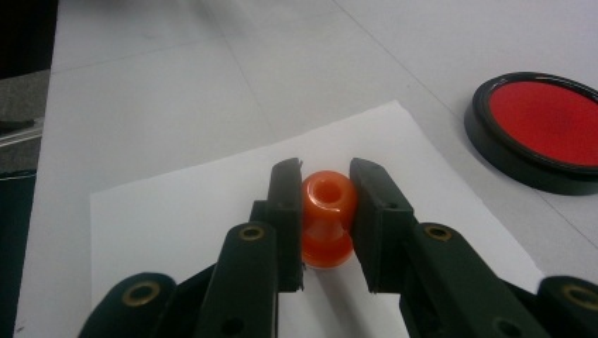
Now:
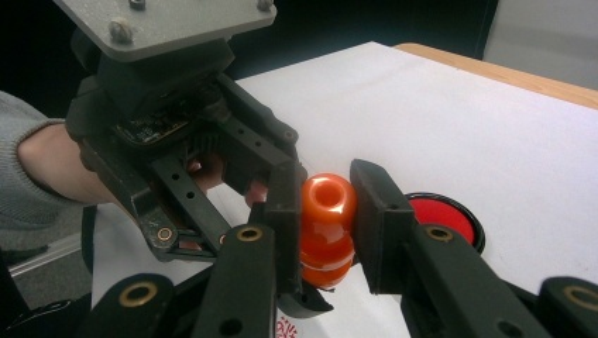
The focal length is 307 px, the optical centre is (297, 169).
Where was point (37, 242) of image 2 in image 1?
[22, 116]
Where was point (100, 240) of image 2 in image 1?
[56, 85]
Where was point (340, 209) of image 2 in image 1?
moved
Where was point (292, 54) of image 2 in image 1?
out of view
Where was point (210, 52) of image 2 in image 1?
out of view
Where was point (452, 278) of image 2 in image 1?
on the gripper
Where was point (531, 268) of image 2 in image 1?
out of view
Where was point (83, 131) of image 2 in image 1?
out of view
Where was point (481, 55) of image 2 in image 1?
out of view
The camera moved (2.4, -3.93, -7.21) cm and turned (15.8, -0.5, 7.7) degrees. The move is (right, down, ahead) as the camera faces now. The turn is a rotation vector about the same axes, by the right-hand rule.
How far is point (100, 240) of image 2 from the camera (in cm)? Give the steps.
In image 1: (56, 85)
Lens distortion: small
With the camera's turn undone = (56, 85) rotated by (-15.8, 0.5, -7.7) degrees = (62, 203)
Parallax in x = 62 - 100 = -38 px
Pixels from centre = 62 - 297 = -235 px
Depth = (focal length * move right - pixels from centre * move ahead) / parallax = (307 * 2.4 - (-235) * (-7.21)) / (-38) = (736.8 - 1694.35) / (-38) = -957.55 / (-38) = 25.2 cm
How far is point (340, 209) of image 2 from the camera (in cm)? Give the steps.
In image 1: it moved, so can't triangulate
Estimated depth: about 8.7 cm
